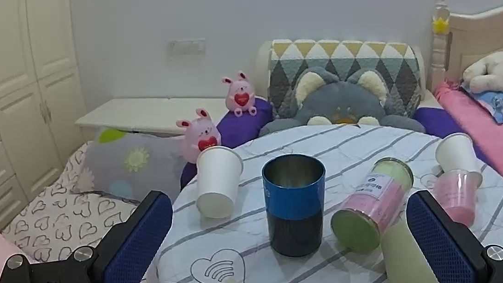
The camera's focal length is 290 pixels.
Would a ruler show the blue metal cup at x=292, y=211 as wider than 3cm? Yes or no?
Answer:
yes
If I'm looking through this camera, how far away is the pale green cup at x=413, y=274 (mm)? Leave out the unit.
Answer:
210
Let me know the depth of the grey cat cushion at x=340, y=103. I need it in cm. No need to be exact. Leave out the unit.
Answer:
107
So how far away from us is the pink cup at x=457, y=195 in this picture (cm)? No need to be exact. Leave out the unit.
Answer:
30
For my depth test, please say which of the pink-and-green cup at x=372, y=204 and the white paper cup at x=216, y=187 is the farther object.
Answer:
white paper cup
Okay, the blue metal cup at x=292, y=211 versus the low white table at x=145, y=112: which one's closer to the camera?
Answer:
blue metal cup
